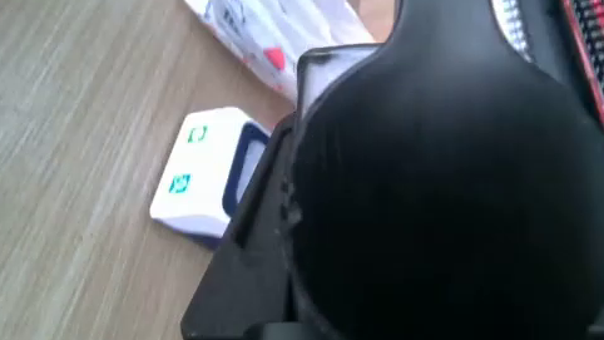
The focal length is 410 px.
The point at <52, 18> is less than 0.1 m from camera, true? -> nope
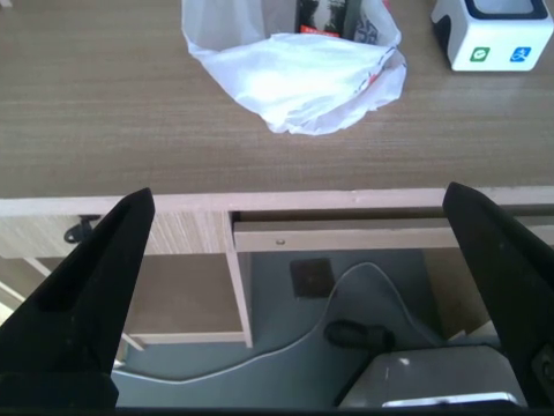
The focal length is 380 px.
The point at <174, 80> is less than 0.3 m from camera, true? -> nope
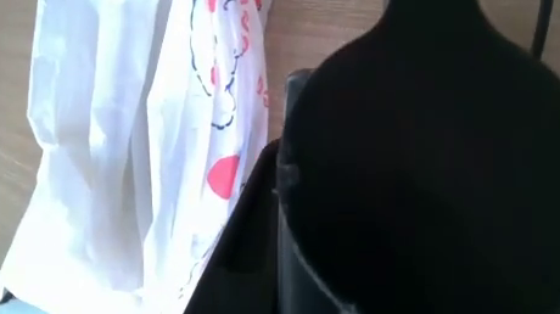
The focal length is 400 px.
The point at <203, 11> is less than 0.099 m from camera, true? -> nope
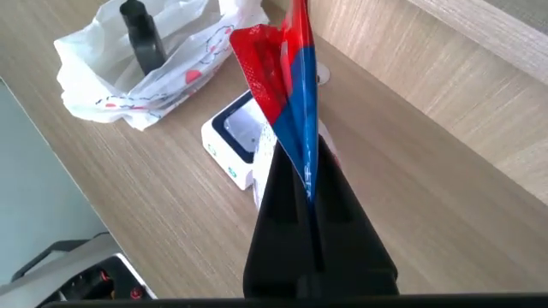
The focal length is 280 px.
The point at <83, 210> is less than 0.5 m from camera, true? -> nope
